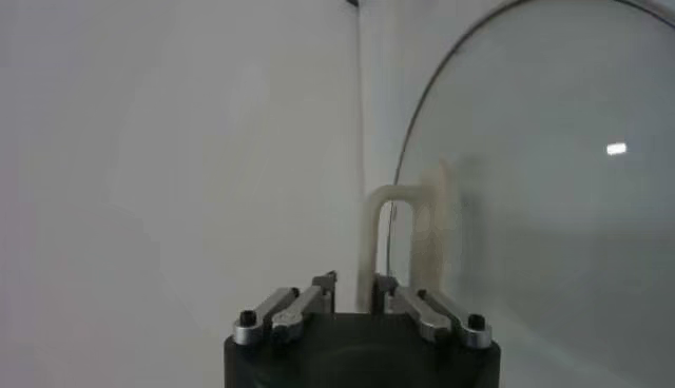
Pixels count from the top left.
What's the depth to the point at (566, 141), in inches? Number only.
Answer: 6.2
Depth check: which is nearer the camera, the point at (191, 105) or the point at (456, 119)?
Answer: point at (456, 119)
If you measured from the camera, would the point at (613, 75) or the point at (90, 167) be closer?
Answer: point at (613, 75)
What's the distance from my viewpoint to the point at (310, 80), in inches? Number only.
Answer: 20.0
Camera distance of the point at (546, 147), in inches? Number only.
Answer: 6.6
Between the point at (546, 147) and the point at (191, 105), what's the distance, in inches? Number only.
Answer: 17.8
